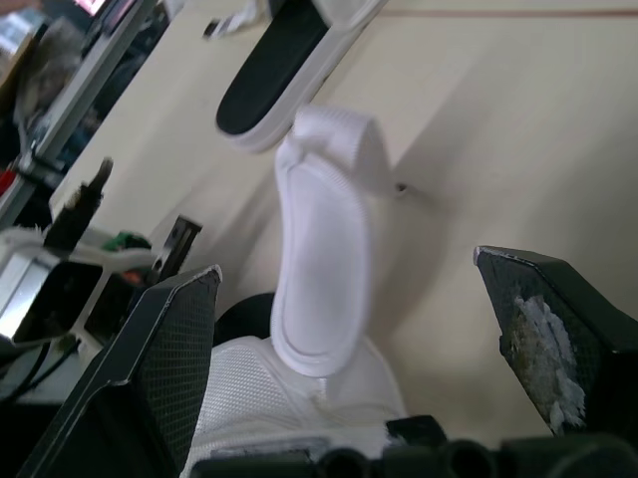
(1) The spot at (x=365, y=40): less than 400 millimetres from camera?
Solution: yes
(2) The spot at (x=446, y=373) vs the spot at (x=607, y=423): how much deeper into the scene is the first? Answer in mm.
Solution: 89 millimetres
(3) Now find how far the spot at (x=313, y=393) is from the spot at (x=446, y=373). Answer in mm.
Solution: 54 millimetres
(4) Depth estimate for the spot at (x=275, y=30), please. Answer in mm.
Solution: 327 millimetres
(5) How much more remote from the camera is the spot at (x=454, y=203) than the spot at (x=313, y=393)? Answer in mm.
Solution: 44 millimetres
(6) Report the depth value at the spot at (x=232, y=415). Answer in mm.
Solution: 149 millimetres
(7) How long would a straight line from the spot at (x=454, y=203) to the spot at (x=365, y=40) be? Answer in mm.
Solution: 171 millimetres
